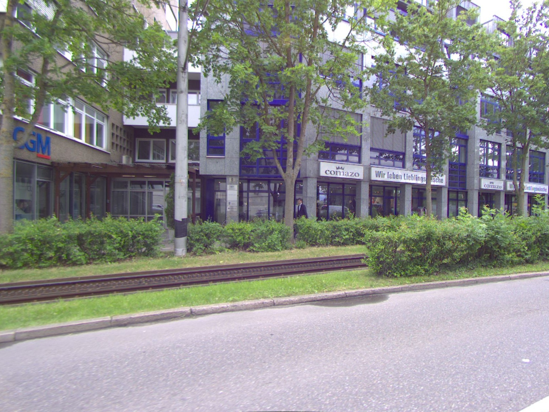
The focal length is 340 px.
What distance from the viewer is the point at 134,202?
24.1 m

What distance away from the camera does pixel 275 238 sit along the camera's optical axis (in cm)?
1109

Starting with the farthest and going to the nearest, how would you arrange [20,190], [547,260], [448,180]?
1. [448,180]
2. [20,190]
3. [547,260]

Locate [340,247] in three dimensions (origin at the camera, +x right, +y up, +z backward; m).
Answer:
(2.32, -1.40, -11.74)

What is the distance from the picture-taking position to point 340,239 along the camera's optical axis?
12.6 m

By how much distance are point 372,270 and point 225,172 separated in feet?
36.8

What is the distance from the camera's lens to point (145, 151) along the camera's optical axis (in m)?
26.6

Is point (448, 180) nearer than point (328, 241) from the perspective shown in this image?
No

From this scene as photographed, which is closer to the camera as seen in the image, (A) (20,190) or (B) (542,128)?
(A) (20,190)

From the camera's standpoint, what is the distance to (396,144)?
2094 cm

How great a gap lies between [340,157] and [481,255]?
10.8m

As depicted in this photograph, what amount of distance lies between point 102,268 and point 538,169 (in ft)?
119

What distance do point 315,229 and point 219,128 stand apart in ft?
16.1

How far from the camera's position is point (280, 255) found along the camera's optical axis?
33.2ft

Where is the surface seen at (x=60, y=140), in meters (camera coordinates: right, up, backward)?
(-9.23, 2.72, -14.95)

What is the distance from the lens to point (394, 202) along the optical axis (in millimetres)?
24511

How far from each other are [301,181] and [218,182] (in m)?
5.18

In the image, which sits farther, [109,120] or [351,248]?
[109,120]

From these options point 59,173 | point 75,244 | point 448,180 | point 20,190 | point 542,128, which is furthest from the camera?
point 448,180

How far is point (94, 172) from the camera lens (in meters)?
17.0

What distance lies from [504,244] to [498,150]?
21.6 meters

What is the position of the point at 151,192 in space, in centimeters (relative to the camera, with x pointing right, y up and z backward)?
(-706, 73, -1974)

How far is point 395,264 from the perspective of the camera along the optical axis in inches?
295
